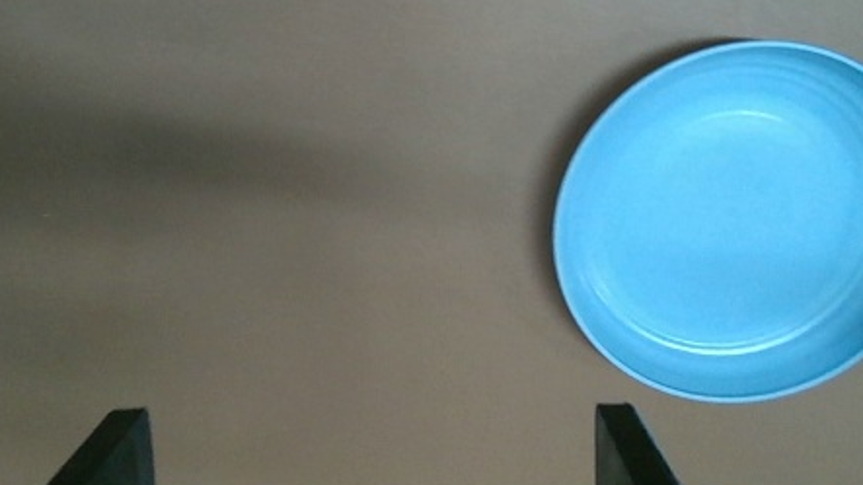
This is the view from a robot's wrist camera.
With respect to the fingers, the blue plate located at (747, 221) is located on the right.
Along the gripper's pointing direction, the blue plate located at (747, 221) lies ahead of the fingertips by 23.7 centimetres.
